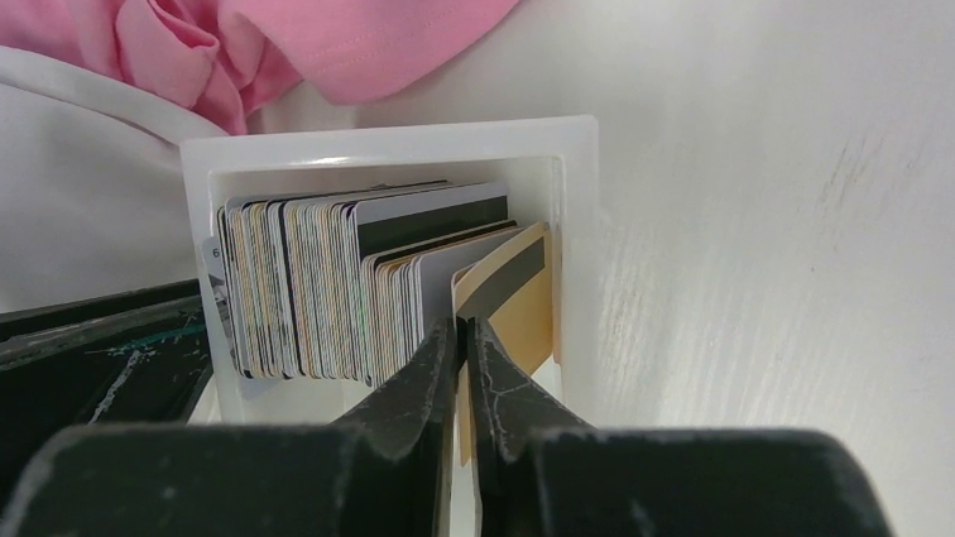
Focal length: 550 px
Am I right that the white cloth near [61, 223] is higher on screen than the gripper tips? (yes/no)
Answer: Yes.
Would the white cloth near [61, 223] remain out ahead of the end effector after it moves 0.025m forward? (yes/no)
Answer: yes
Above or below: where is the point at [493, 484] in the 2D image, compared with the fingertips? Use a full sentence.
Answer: The point at [493, 484] appears below the fingertips in the 2D image.
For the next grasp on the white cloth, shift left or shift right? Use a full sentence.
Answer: With the gripper as reference, the white cloth sits to the left.
